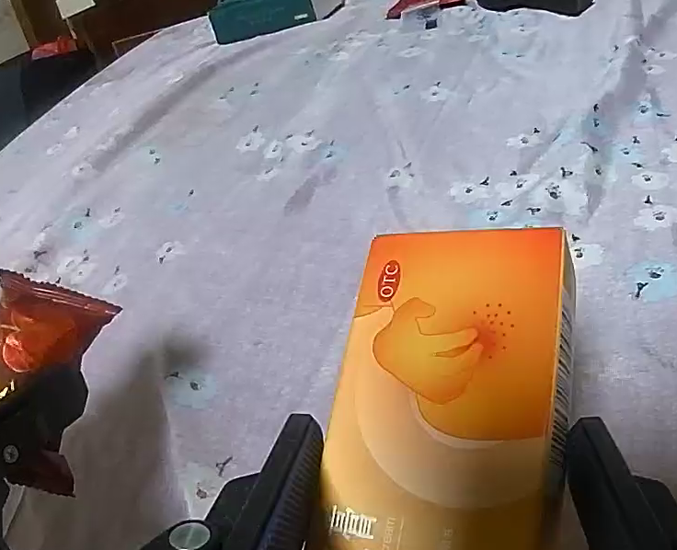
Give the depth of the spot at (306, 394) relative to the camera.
19.9 centimetres
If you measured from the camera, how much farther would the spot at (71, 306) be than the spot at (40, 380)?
2.6 centimetres
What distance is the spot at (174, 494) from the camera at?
18.2 centimetres
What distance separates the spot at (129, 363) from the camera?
24.4 centimetres
